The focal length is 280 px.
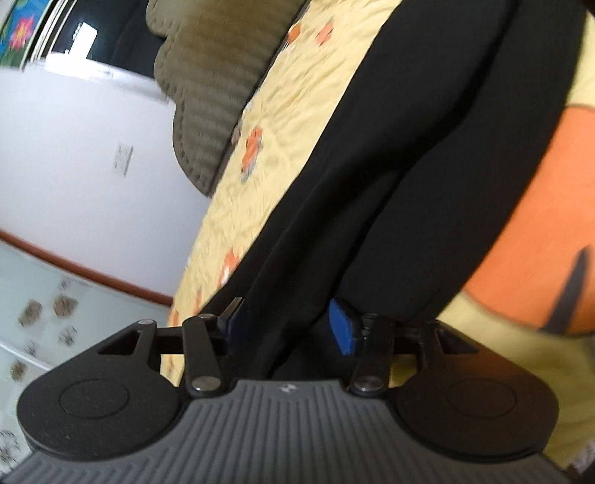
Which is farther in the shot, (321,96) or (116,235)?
(116,235)

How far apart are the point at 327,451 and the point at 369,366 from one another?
1.16 inches

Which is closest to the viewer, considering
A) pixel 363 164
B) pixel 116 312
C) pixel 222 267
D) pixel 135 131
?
pixel 363 164

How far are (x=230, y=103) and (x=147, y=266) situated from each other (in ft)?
3.51

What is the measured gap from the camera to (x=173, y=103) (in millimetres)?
1215

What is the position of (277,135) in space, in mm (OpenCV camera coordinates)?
(-16, -127, 323)

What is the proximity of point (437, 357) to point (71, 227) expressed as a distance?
1.85m

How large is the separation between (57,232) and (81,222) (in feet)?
0.73

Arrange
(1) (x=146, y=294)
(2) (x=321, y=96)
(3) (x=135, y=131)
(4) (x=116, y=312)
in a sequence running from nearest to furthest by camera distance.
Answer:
(2) (x=321, y=96) < (3) (x=135, y=131) < (4) (x=116, y=312) < (1) (x=146, y=294)

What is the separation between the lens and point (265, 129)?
38.6 centimetres

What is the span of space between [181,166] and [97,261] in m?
0.84

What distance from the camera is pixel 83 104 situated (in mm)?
1055

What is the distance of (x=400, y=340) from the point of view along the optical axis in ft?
0.27

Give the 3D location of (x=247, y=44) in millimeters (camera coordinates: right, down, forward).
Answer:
(-218, -986, 1126)

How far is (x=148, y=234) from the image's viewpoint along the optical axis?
145.8 cm

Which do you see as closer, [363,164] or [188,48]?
[363,164]

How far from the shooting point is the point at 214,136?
1300mm

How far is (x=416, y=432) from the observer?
0.126ft

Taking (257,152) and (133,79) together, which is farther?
(133,79)

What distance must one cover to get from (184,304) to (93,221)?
3.919 ft

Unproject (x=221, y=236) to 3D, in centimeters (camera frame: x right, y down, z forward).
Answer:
(-10.8, -0.4, 42.3)

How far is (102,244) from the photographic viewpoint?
1.39 meters

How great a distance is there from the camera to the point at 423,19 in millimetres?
118
